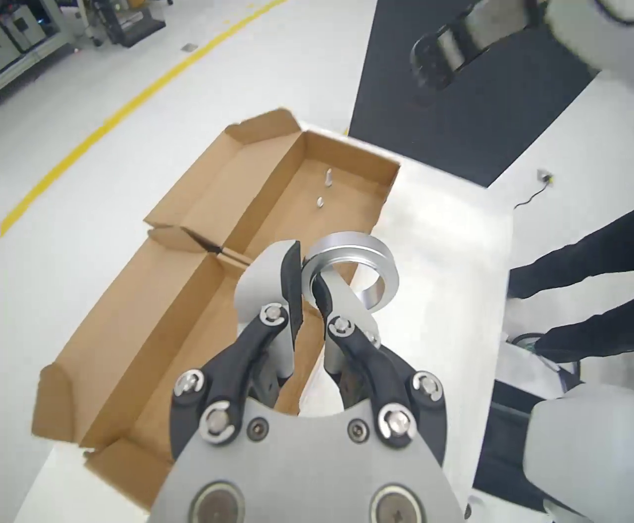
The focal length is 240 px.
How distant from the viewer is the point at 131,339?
1.130 feet

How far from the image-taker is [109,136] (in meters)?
1.47

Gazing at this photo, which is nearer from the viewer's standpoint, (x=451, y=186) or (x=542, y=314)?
(x=451, y=186)

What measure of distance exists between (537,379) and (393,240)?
0.72 m

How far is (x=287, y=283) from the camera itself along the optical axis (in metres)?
0.10

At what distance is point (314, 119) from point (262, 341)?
1.89m

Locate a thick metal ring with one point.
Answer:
(351, 268)

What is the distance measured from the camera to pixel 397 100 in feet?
3.21

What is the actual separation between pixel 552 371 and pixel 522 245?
901 mm

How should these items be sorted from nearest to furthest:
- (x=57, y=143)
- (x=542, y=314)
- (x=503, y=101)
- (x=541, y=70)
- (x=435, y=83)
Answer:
1. (x=435, y=83)
2. (x=541, y=70)
3. (x=503, y=101)
4. (x=542, y=314)
5. (x=57, y=143)

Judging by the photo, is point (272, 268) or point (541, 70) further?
point (541, 70)

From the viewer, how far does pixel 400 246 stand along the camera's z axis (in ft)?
1.53

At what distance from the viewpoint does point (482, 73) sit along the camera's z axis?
76.0 cm

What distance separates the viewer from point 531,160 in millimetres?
1608

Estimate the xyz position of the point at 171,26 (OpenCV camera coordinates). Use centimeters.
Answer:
(-129.8, -224.9, 203.9)

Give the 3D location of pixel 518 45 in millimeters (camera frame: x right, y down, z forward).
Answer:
(658, -688, 648)

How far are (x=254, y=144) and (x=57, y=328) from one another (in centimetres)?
127.8

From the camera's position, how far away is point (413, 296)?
1.408 feet
